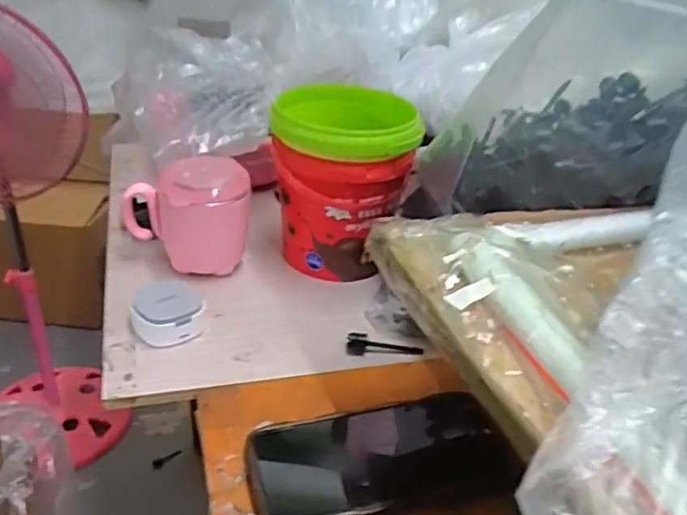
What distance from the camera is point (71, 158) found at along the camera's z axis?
1.026 m

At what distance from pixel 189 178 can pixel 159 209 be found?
0.134ft

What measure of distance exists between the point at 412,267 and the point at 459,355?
0.064 meters

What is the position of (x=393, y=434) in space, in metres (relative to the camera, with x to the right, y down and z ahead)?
(0.048, 0.169, 0.577)

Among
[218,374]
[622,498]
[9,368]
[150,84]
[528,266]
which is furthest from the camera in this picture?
[9,368]

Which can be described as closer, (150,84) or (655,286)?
(655,286)

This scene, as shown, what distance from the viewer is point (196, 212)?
52.5 centimetres

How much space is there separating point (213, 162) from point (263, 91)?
0.175 m

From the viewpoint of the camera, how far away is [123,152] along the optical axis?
0.805m

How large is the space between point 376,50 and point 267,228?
0.840ft

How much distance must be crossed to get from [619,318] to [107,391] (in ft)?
1.171

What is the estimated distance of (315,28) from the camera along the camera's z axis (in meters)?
0.667

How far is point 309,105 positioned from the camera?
0.566m

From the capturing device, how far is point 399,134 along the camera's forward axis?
512 mm

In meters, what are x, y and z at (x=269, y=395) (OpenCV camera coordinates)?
(-0.055, 0.102, 0.450)

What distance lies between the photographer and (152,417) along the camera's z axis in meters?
1.327

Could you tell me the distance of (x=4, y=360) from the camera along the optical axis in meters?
1.466

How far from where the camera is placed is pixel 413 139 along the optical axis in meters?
0.529

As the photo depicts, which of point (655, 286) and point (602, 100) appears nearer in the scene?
point (655, 286)

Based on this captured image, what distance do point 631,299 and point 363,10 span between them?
56.5 cm

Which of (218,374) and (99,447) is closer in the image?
(218,374)

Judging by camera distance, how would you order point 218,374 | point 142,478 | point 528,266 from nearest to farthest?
point 528,266, point 218,374, point 142,478

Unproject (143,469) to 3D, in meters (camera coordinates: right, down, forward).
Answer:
(-0.407, 0.432, 1.232)
